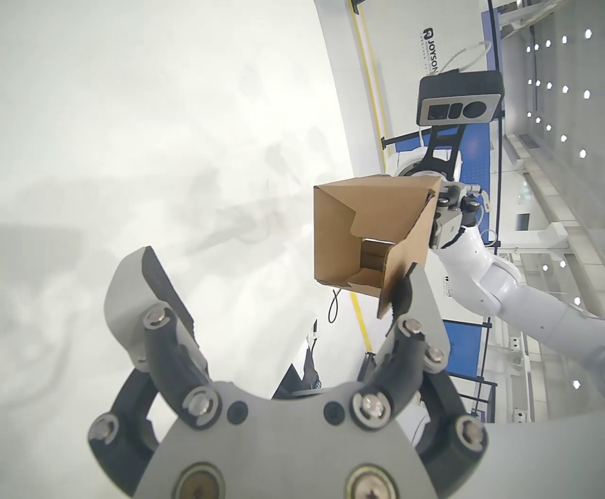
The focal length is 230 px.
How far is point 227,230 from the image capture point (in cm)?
29.0

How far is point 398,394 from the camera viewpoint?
0.061 meters

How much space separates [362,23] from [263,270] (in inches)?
123.91

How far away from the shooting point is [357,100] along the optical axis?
7.275 ft

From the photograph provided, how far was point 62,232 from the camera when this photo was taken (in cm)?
16.2

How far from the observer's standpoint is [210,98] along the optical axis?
26.5cm

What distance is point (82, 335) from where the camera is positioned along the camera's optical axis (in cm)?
17.2

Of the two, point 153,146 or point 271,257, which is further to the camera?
point 271,257

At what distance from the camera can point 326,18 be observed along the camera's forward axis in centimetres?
176.6

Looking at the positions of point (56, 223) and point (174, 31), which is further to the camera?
point (174, 31)

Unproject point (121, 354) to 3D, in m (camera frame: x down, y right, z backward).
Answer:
(0.090, -0.150, -0.195)

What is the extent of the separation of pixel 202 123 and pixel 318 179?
26.7cm

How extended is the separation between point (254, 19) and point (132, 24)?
206 millimetres

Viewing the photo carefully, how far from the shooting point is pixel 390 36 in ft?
6.946

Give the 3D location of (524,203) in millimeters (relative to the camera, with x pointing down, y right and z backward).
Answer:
(-1052, 4918, -4399)

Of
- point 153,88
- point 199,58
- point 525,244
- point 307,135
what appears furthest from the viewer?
point 525,244

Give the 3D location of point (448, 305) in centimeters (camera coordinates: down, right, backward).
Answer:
(76.9, 235.4, -324.8)

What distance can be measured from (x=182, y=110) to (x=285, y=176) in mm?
184

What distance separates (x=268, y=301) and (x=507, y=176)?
6.459m

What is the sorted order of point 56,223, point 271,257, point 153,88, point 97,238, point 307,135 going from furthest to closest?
point 307,135
point 271,257
point 153,88
point 97,238
point 56,223

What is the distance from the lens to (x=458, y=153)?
254 mm

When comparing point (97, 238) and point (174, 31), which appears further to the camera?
point (174, 31)

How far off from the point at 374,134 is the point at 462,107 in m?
2.893
